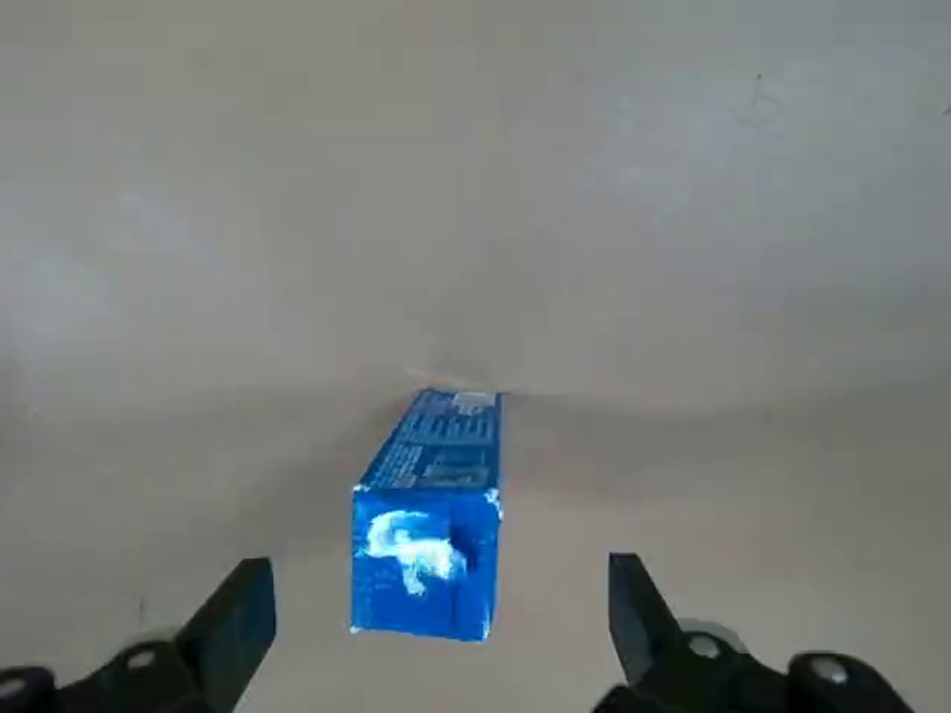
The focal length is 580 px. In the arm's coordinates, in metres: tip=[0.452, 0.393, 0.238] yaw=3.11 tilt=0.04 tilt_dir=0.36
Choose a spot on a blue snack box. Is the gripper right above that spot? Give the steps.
Blue snack box: at (430, 519)
Spot straight below the gripper: (464, 467)
Error right in the image ≈ -0.012 m
Error up in the image ≈ -0.012 m
Image right, in the arm's axes = (cos(yaw), sin(yaw)) = (cos(3.11), sin(3.11)) = (-1.000, 0.032)
Image up, in the arm's axes = (-sin(yaw), cos(yaw)) = (-0.032, -1.000)
Move = error right × image right + error up × image up = -0.012 × (-1.000, 0.032) + (-0.012) × (-0.032, -1.000) = (0.012, 0.012) m
Goal = tip + move = (0.452, 0.393) + (0.012, 0.012) = (0.464, 0.405) m
Length of the move = √(0.012² + 0.012²) = 0.017 m
Lined up (within 0.02 m)? 0.017 < 0.02, so yes
